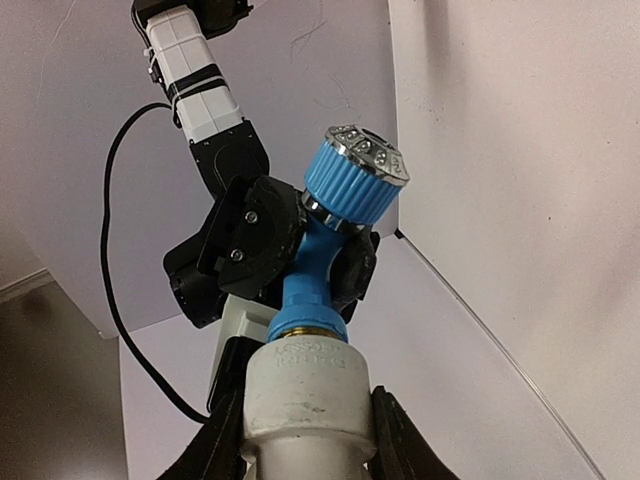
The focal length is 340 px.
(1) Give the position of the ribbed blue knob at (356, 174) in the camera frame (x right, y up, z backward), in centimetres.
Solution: [1.6, 2.1, -11.9]
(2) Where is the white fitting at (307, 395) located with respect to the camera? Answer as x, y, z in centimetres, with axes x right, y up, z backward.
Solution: [-0.1, -3.7, -7.2]
